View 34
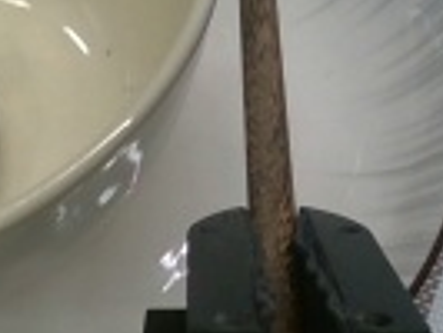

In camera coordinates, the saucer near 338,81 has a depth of 17.9 cm.
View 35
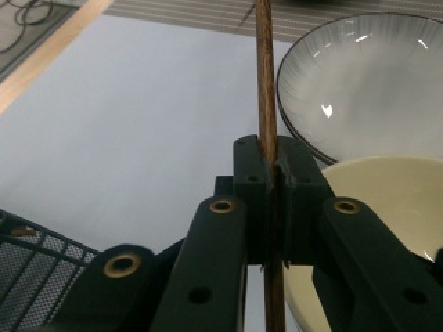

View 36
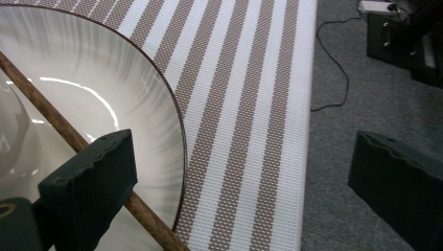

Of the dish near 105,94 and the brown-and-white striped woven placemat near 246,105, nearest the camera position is the dish.
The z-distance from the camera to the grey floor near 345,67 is 104.6 cm.
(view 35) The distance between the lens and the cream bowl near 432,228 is 16.3 cm.
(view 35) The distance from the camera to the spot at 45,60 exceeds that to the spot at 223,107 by 13.9 cm.
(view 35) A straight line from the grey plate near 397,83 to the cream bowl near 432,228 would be 15.5 cm long.
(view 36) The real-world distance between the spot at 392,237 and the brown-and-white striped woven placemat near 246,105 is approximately 94.3 cm.
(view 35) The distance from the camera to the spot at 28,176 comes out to 31.5 cm.
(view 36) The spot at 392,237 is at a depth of 78.4 cm.
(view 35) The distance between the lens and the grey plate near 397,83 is 26.2 cm.
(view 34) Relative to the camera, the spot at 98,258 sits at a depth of 15.8 cm.
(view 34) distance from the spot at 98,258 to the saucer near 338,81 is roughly 7.2 cm
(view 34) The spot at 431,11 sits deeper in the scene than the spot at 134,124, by 6.9 cm.
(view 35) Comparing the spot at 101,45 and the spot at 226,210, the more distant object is the spot at 101,45.
